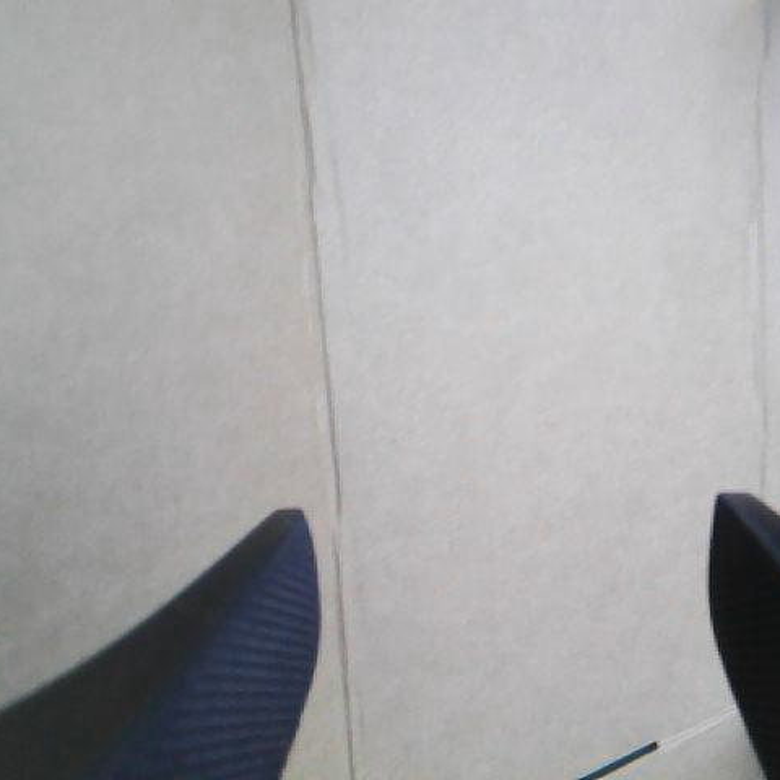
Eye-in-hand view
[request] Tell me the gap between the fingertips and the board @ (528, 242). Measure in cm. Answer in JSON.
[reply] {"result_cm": 16.7}
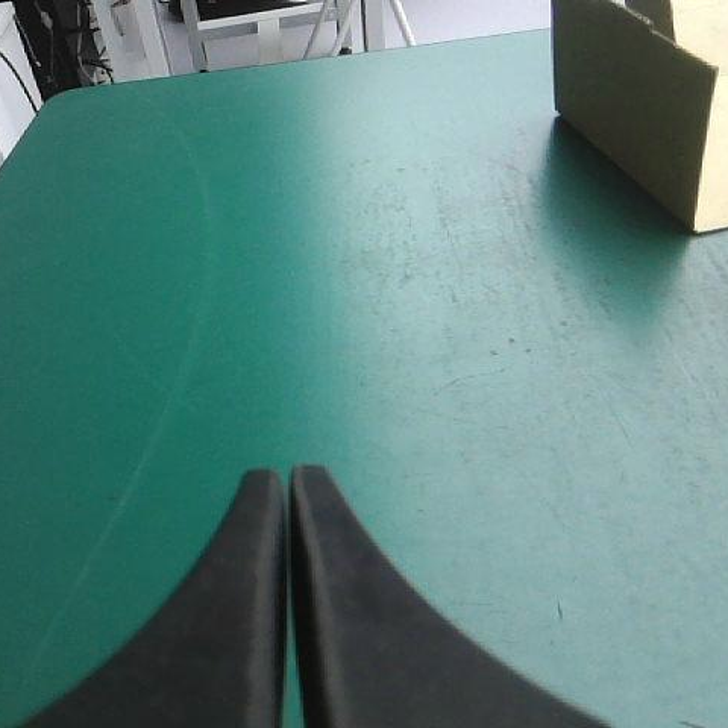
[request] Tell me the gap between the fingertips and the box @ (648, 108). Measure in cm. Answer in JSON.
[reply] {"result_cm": 42.6}
